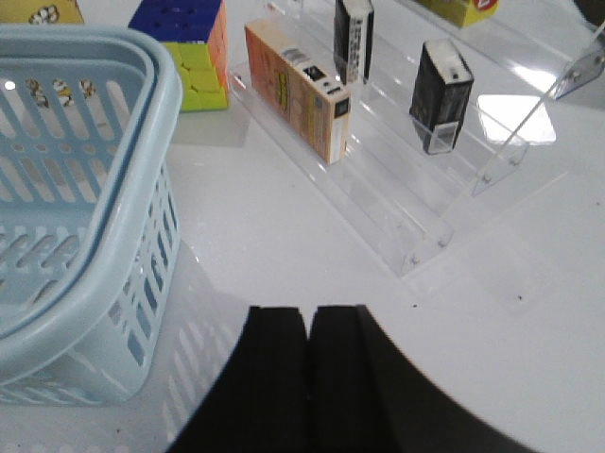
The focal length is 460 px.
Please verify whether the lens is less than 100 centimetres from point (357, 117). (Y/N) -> Y
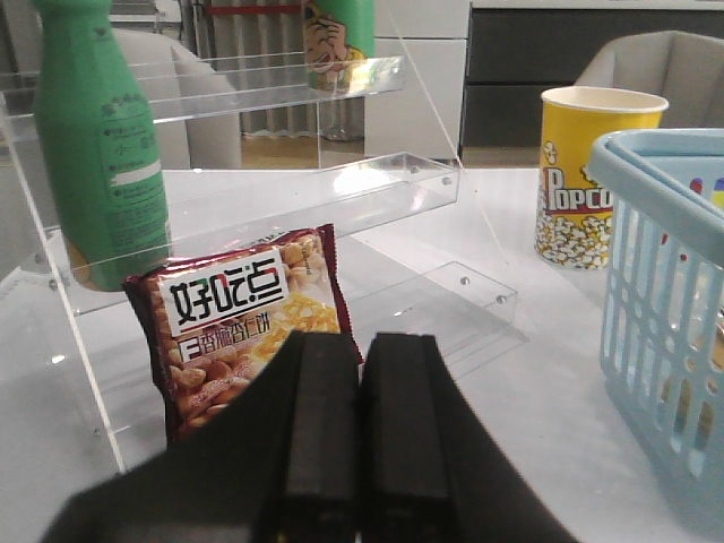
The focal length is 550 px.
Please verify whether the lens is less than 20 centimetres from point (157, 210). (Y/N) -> N
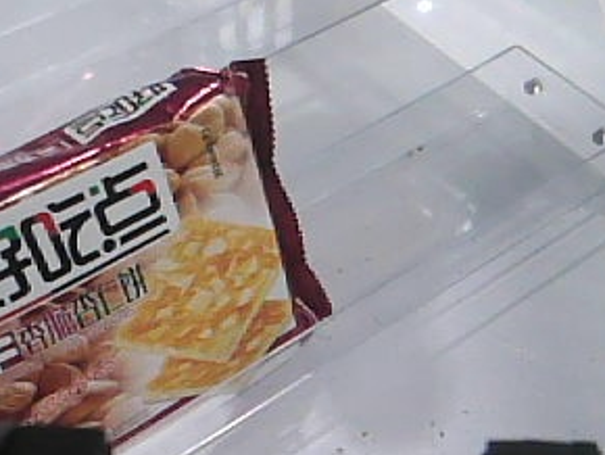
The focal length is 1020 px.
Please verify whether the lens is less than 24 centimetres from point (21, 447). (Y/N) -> Y
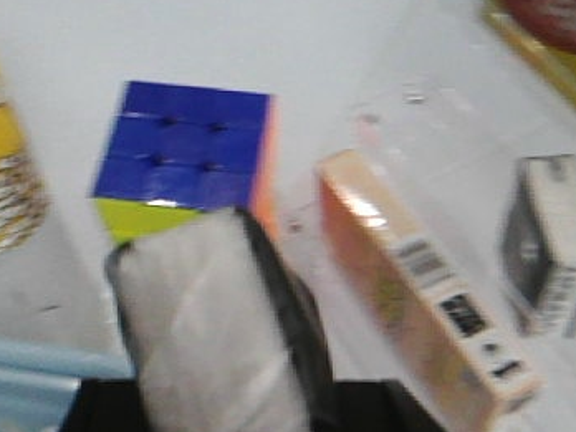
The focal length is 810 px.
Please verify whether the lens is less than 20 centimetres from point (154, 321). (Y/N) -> Y
